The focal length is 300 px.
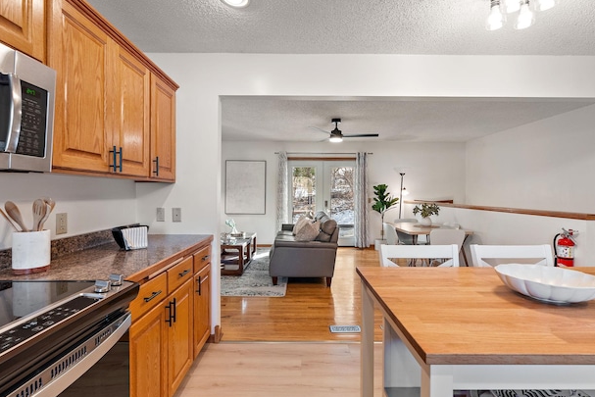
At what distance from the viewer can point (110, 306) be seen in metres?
1.04

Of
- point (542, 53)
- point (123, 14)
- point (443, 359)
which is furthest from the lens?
point (542, 53)

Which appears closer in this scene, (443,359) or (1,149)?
(443,359)

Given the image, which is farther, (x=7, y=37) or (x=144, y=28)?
(x=144, y=28)

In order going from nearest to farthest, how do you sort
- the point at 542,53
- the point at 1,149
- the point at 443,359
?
the point at 443,359 < the point at 1,149 < the point at 542,53

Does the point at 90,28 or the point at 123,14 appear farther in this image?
the point at 123,14

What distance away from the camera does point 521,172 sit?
5245 millimetres

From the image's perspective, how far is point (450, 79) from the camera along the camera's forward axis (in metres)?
2.55

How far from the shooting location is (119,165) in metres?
1.71

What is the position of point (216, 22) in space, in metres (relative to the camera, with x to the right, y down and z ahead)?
(-0.57, -1.23, 2.07)

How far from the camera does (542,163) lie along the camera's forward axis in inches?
188

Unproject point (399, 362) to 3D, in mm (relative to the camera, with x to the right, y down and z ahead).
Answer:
(463, 743, 1366)

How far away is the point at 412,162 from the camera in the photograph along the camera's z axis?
6.93 m

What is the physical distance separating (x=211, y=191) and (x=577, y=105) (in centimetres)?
491

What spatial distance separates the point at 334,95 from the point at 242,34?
879 millimetres

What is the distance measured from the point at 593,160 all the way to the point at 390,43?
140 inches

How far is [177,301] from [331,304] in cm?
204

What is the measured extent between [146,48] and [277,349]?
8.86ft

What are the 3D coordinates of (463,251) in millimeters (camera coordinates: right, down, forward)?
(2484, 791, 4497)

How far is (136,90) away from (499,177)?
632 centimetres

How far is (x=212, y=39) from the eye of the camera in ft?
7.57

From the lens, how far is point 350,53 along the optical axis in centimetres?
252

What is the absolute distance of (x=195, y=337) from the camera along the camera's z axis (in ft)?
6.87
